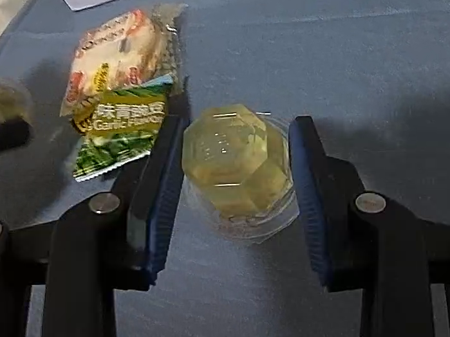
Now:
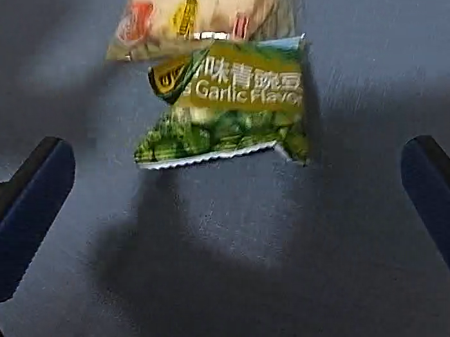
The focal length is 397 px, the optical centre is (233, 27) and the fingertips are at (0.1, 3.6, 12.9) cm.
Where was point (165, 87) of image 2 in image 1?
[84, 128]
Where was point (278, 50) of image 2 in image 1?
[151, 87]
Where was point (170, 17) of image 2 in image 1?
[93, 80]
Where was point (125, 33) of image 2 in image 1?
[69, 96]
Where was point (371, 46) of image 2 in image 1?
[231, 68]
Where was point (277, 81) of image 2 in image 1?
[146, 110]
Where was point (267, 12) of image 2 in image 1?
[156, 61]
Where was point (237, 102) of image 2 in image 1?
[120, 128]
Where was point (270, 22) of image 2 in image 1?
[158, 67]
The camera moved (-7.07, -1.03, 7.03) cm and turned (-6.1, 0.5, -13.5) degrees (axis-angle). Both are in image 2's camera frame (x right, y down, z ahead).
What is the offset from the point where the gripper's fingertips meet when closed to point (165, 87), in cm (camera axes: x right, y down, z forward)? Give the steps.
Match in image 1: (84, 128)
Lens distortion: too large to triangulate
Depth by eye ≈ 13.8 cm
Right of the camera = (x − centre x) × depth ÷ focal length = (165 − 233) × 13.8 ÷ 397 = -2.4 cm
Down from the camera = (y − centre y) × depth ÷ focal length = (87 − 27) × 13.8 ÷ 397 = 2.1 cm
From the fingertips = (right, down, depth) − fingertips = (-2.4, 2.1, 13.8) − (0.1, 3.6, 12.9) = (-2.5, -1.5, 0.9) cm
Between the fingers? maybe
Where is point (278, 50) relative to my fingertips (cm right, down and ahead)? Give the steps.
Match in image 1: (151, 87)
Lens distortion: small
Without the rotation = (151, 87) rotated by (6.1, -0.5, 13.5) degrees = (141, 24)
Disparity in x = 141 − 278 = -137 px
Pixels from centre = 141 − 233 = -92 px
Depth = (focal length × move right − pixels from centre × move ahead) ÷ disparity = (397 × (-7.07) − (-92) × 7.03) ÷ (-137) = (-2806.79 − (-646.76)) ÷ (-137) = -2160.03 ÷ (-137) = 15.8 cm
Right of the camera = (x − centre x) × depth ÷ focal length = (278 − 233) × 15.8 ÷ 397 = 1.8 cm
Down from the camera = (y − centre y) × depth ÷ focal length = (50 − 27) × 15.8 ÷ 397 = 0.9 cm
From the fingertips = (right, down, depth) − fingertips = (1.8, 0.9, 15.8) − (0.1, 3.6, 12.9) = (1.7, -2.7, 2.9) cm
Between the fingers? no
